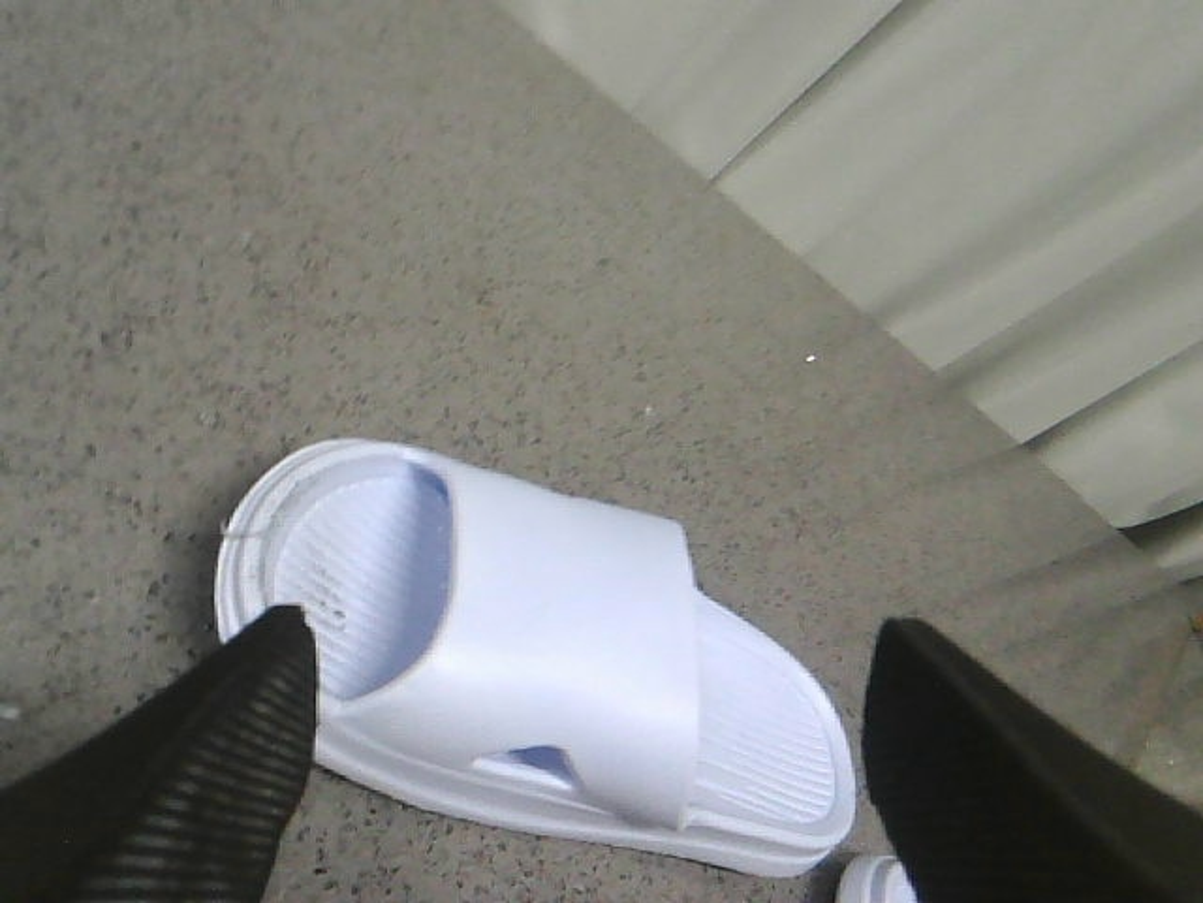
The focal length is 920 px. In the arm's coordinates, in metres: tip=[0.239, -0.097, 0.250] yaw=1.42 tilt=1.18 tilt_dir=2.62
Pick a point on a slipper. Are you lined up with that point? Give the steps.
Slipper: at (532, 672)
Where the gripper would land if it went straight down: (144, 874)
Error right in the picture ≈ 0.063 m
Error up in the picture ≈ 0.048 m
Picture right, in the arm's axes = (cos(yaw), sin(yaw)) = (cos(1.42), sin(1.42)) = (0.150, 0.989)
Picture up, in the arm's axes = (-sin(yaw), cos(yaw)) = (-0.989, 0.150)
Move = error right × picture right + error up × picture up = 0.063 × (0.150, 0.989) + 0.048 × (-0.989, 0.150) = (-0.038, 0.070) m
Target = tip + move = (0.239, -0.097) + (-0.038, 0.070) = (0.201, -0.027) m
Distance to move = √((-0.038)² + 0.070²) = 0.080 m
Lined up (within 0.02 m)? 0.080 ≥ 0.02, so no
